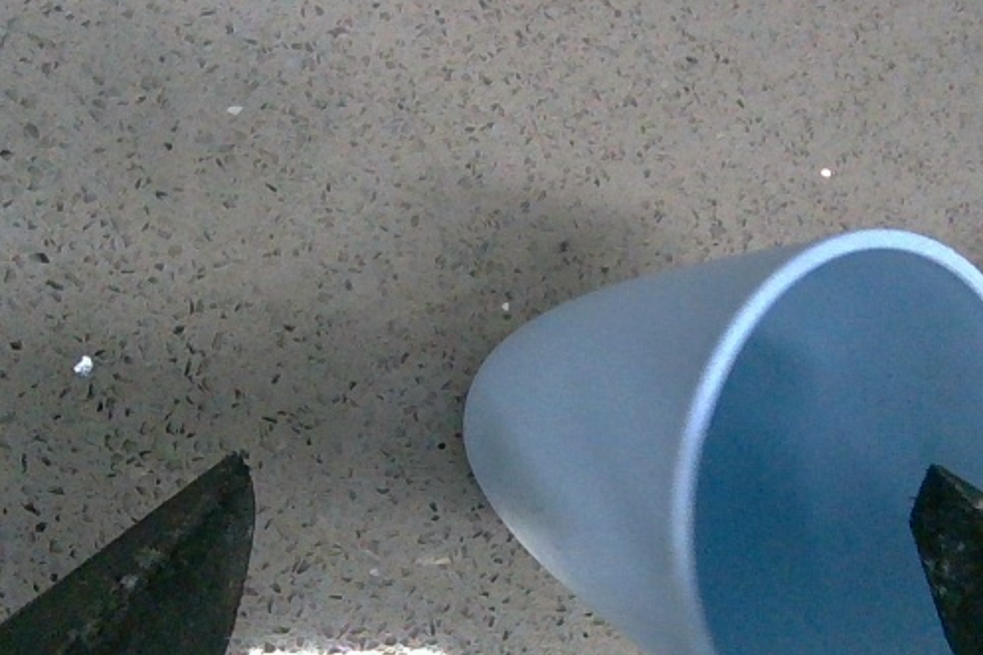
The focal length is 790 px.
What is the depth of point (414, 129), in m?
0.20
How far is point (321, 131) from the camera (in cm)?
19.5
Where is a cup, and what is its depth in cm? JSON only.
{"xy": [685, 481], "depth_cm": 9.4}
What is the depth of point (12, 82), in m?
0.17
